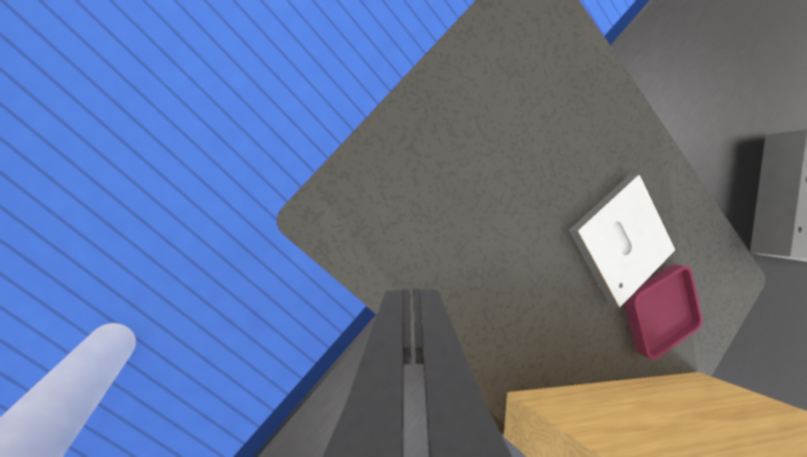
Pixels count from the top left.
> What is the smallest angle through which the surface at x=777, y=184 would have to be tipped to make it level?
90°
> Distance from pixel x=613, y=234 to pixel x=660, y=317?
10.1cm
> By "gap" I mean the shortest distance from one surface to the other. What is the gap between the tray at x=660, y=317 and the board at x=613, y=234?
0.4cm
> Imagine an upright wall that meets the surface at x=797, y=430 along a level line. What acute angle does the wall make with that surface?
0°
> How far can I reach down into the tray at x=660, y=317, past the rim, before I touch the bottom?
0.8cm
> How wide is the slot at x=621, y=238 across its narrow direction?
1.3cm
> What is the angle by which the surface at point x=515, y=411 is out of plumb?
0°
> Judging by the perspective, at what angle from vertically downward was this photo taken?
22°
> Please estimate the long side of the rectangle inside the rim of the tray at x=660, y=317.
6.8cm
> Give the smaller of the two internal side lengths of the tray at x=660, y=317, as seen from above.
5.9cm
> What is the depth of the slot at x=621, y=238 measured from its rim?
0.3cm
